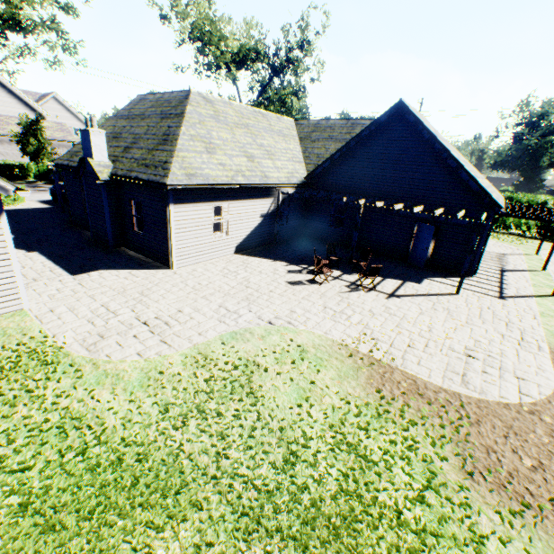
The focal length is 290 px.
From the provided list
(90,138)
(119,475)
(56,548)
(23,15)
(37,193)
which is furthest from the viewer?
(37,193)

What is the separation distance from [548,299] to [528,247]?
507 inches

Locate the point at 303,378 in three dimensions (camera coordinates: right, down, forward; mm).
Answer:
(600, 2305, 6584)

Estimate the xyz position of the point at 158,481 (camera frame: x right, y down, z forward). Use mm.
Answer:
(-1735, 2995, 4248)

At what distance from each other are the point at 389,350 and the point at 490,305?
20.7 ft

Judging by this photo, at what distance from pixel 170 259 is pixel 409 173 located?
12.5 m

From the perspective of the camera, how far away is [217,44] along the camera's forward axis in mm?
30962

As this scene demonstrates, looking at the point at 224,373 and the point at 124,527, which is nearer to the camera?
the point at 124,527

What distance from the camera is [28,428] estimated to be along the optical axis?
15.9 feet

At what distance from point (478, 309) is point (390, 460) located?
8358mm

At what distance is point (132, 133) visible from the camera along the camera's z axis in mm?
14815

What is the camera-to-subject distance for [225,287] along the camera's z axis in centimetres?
1084

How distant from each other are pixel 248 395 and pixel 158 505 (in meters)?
2.30

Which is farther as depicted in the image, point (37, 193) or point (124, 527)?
point (37, 193)

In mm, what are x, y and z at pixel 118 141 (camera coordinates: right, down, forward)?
(-8211, -6996, 14821)

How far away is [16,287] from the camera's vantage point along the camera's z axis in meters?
8.04

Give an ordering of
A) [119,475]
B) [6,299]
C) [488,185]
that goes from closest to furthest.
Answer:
1. [119,475]
2. [6,299]
3. [488,185]

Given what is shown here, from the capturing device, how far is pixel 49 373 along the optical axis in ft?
20.0

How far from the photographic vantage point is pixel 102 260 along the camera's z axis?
12.4m

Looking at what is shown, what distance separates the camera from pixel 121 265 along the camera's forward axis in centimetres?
1199

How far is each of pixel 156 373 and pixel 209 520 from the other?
3.21 m

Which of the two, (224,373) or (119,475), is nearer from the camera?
(119,475)

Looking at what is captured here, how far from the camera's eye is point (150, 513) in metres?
3.89
